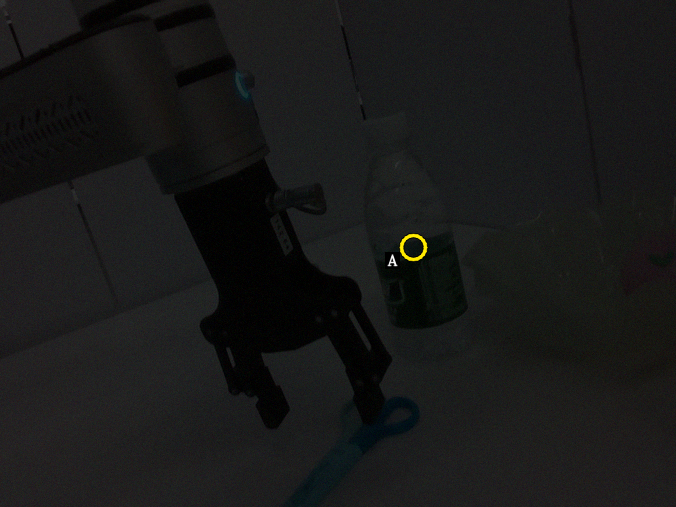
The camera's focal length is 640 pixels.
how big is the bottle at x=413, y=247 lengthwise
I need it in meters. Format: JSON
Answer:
{"result_m": 0.174}
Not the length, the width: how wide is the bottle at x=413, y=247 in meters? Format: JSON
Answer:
{"result_m": 0.058}
